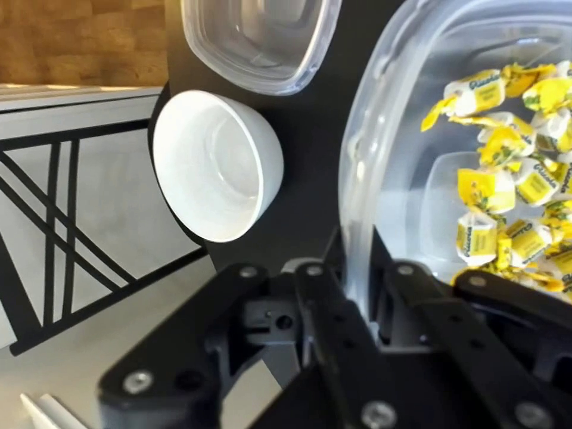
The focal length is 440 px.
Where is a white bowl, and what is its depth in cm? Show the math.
Pixel: (217, 167)
Edges: (152, 136), (274, 197)
Span in the image = sqrt((274 - 152)^2 + (197 - 136)^2) = 136 px
Actual span ≈ 15.3 cm
Distance = focal length * actual span / span in the image = 440 * 15.3 / 136 = 49.5 cm
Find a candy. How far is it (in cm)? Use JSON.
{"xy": [536, 181], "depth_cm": 19.4}
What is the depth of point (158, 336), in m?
0.098
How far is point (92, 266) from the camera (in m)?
1.056
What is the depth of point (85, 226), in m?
1.098
